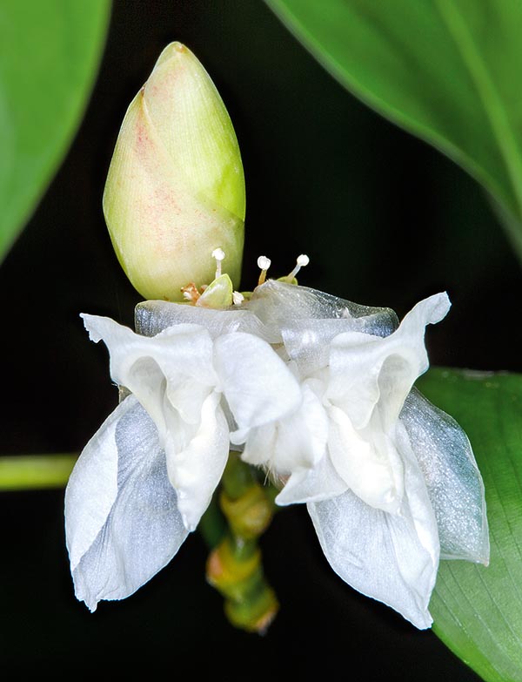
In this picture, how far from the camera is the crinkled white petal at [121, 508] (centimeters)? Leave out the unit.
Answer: 9.3
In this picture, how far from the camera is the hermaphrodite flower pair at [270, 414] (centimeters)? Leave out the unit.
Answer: 8.3
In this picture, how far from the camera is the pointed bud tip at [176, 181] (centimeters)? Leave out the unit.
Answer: 9.1
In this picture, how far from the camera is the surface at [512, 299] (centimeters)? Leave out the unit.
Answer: 14.1
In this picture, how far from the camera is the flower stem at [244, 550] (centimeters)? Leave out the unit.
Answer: 11.1
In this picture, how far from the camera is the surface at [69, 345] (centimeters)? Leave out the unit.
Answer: 13.6
